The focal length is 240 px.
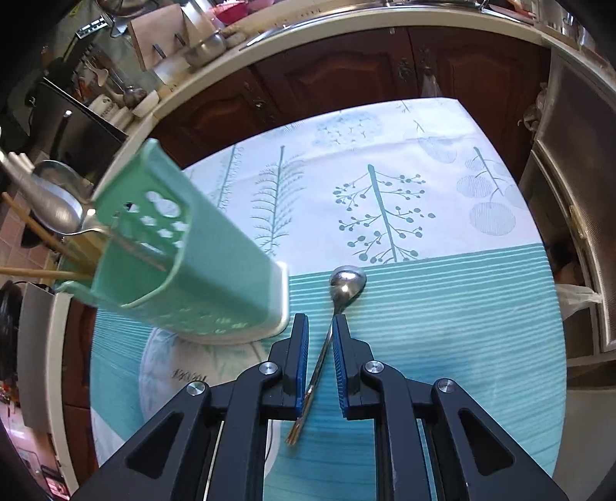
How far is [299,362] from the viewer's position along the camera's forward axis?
0.266 ft

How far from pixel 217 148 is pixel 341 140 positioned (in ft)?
1.892

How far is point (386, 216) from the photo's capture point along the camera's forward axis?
0.669 ft

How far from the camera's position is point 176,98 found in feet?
1.632

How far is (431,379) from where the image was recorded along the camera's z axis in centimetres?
13.5

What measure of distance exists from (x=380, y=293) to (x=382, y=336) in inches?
1.26

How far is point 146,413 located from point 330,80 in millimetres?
719

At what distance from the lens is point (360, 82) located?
0.434 metres

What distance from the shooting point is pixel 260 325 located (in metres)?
0.173

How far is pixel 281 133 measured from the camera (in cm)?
31.8

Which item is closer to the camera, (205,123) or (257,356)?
(257,356)

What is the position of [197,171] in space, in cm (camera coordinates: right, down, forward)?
(-20.1, -16.8, 35.6)

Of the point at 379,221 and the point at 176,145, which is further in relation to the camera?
the point at 176,145

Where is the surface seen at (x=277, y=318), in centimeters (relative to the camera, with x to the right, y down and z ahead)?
(-2.9, 3.7, 18.2)

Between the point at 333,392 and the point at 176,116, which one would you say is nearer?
the point at 333,392

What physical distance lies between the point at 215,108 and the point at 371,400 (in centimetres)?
74.7

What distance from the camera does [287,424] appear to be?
0.155 metres

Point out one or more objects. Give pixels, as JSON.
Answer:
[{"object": "teal-striped tablecloth", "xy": [443, 308]}, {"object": "slim steel spoon", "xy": [338, 308]}, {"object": "green perforated plastic utensil holder", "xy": [185, 262]}]
